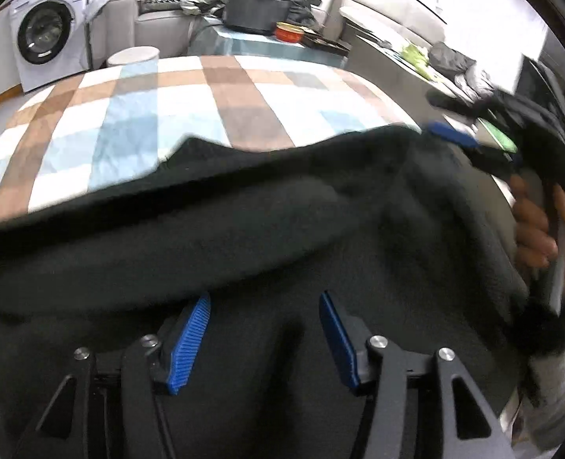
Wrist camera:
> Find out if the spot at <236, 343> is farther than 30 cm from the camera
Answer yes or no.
No
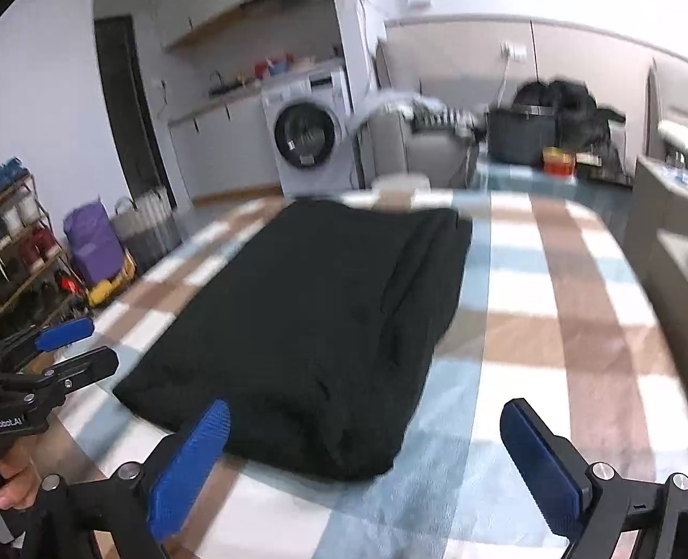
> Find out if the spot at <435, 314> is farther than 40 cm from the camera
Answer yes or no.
No
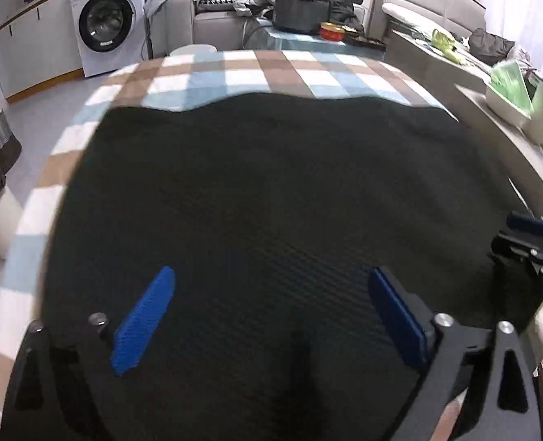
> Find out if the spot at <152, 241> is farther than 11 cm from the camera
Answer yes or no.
Yes
